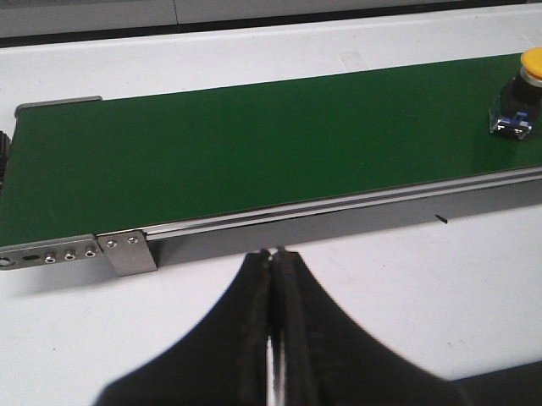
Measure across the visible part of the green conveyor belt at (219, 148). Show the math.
True size ~ 43.4 cm
Edges: (6, 178), (486, 112)
Size in pixels = sqrt((486 - 6)**2 + (178 - 112)**2) = 485 px
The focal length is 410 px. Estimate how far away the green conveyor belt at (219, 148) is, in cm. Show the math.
Distance from the camera = focal length * true size / size in pixels = 410 * 43.4 / 485 = 36.7 cm
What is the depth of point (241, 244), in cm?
39.1
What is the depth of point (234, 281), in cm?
9.9
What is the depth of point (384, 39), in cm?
59.0
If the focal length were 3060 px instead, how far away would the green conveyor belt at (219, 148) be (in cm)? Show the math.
Distance from the camera = focal length * true size / size in pixels = 3060 * 43.4 / 485 = 273.8 cm
